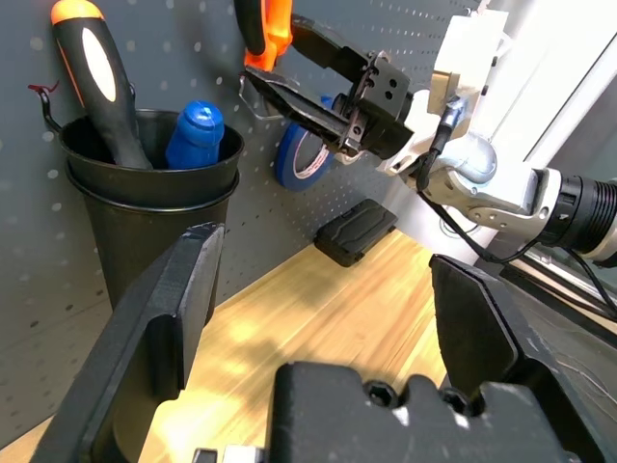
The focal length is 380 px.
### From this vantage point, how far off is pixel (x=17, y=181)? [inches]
8.2 inches

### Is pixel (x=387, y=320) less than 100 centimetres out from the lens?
yep

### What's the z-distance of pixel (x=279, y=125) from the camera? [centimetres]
38.9 centimetres

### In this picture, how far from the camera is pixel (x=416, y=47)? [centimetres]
59.7 centimetres

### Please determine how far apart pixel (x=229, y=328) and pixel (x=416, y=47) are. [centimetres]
51.0 centimetres

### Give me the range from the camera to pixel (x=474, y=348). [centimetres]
9.6 centimetres

